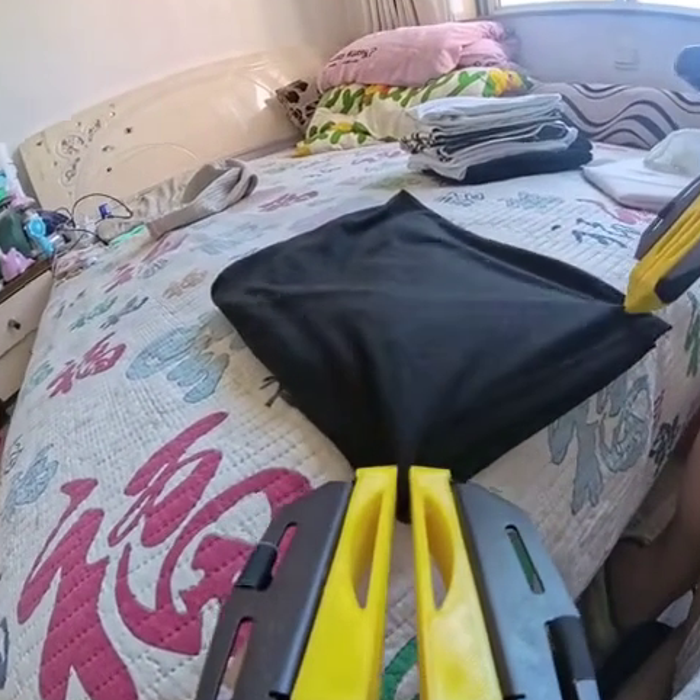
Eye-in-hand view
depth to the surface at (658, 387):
318 millimetres
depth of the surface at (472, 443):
222 millimetres
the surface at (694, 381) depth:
374 millimetres
